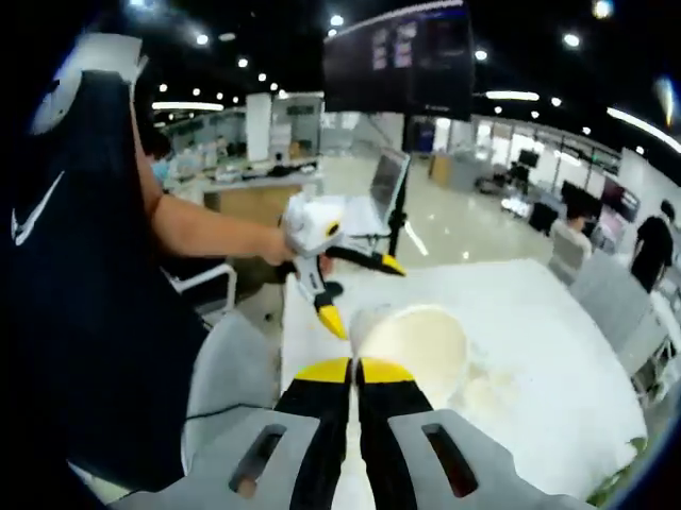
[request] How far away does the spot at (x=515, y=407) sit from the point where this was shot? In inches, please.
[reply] 13.4 in
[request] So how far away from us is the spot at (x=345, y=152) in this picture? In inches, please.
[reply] 232.2 in
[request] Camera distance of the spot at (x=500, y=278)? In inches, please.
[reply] 29.9 in
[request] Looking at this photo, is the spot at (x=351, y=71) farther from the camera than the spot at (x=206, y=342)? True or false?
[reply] true
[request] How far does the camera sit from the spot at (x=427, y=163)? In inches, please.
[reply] 208.5 in
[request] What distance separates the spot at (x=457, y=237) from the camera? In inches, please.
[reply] 116.1 in
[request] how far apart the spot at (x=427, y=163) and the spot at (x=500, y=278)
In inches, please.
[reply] 212.4 in
